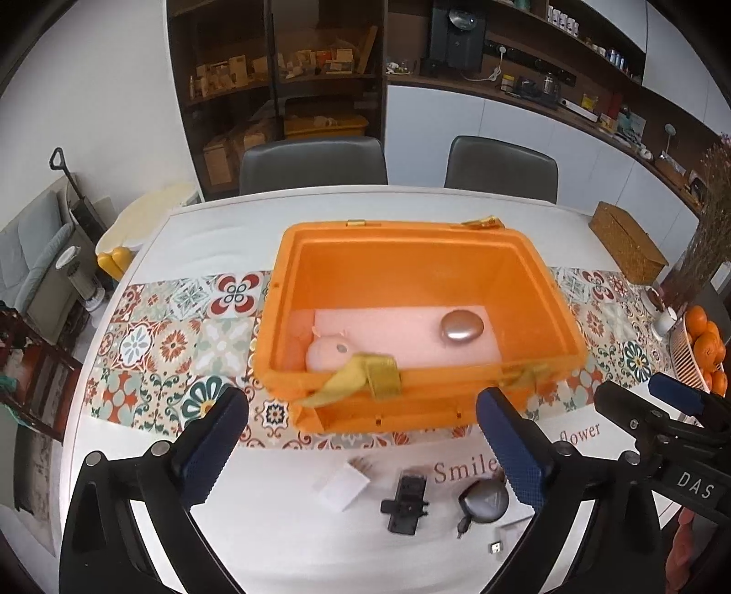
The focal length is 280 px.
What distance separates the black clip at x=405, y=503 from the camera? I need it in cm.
21.7cm
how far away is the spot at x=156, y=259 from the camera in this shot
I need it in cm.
49.8cm
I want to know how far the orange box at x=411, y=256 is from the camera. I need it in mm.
328mm
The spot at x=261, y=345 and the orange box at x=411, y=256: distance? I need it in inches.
8.0in
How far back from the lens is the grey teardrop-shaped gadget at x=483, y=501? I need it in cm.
22.4cm
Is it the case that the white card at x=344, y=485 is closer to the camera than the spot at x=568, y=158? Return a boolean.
true
